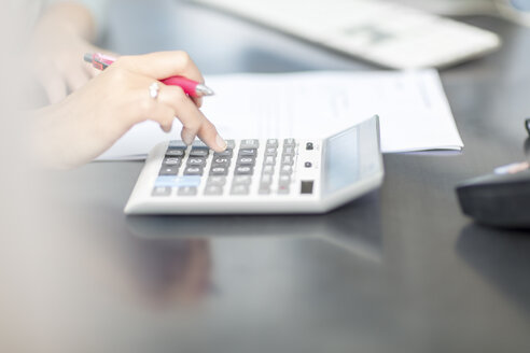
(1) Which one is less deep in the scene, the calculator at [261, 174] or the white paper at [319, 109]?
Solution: Should be the calculator.
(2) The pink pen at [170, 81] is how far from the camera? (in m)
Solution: The pink pen at [170, 81] sits about 0.668 m away.
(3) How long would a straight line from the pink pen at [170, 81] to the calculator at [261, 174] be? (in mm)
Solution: About 107 mm.
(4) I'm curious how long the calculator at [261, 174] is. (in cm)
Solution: I make the calculator at [261, 174] about 16.8 cm.
